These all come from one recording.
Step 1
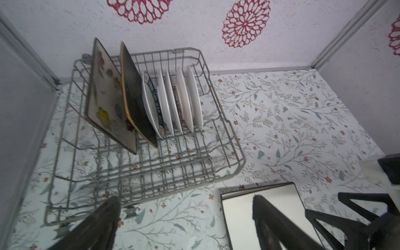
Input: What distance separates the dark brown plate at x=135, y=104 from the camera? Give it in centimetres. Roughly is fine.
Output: 32 centimeters.
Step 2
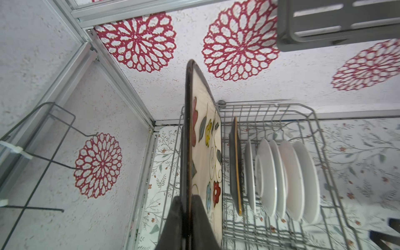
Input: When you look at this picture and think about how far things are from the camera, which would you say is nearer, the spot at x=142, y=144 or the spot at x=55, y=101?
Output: The spot at x=55, y=101.
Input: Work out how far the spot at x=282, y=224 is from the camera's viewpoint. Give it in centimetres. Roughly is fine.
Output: 39 centimeters.
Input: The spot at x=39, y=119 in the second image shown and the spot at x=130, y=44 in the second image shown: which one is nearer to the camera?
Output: The spot at x=39, y=119 in the second image shown.
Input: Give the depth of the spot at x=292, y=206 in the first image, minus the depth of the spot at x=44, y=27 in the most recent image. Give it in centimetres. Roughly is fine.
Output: 9 centimeters.
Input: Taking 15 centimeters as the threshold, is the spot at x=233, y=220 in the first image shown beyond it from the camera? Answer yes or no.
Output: Yes.
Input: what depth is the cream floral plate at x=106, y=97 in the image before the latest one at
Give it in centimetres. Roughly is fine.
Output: 32 centimeters.
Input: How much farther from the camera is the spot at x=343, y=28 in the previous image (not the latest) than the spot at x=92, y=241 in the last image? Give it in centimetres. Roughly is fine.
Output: 21 centimeters.
